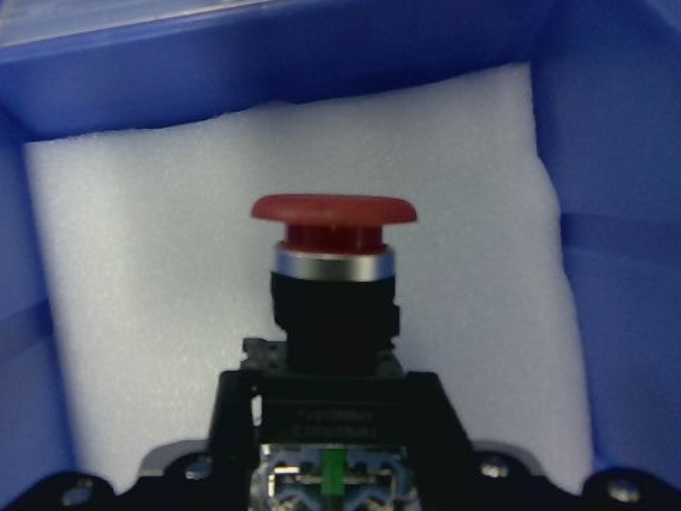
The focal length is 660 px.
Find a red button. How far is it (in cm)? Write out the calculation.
Position in the image: (326, 224)
Endpoints: (334, 194), (334, 252)
Apparent size = 252 − 194 = 58 px
True size ≈ 1.2 cm
Depth = focal length × true size ÷ apparent size = 660 × 1.2 ÷ 58 = 13.7 cm
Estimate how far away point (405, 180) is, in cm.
22.2
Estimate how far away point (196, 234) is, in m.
0.22
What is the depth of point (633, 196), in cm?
17.6
